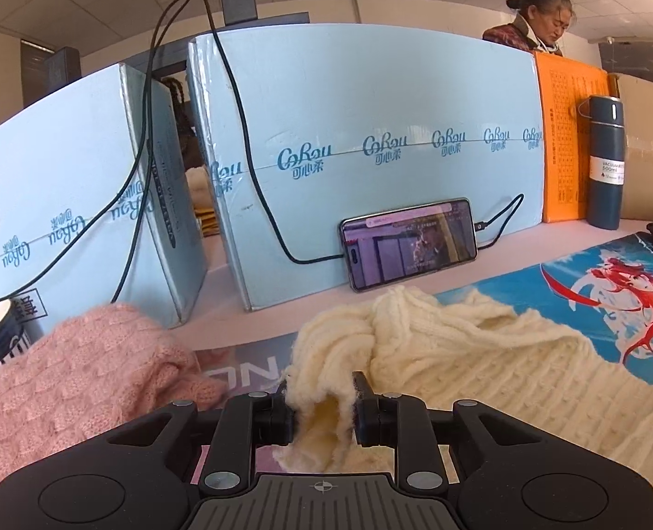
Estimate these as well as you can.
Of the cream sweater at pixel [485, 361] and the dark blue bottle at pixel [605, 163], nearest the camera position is the cream sweater.
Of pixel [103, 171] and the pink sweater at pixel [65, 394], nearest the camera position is the pink sweater at pixel [65, 394].
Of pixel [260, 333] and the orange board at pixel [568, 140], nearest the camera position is pixel [260, 333].
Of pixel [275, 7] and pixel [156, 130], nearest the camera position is pixel [156, 130].
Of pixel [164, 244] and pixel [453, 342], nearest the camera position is pixel [453, 342].
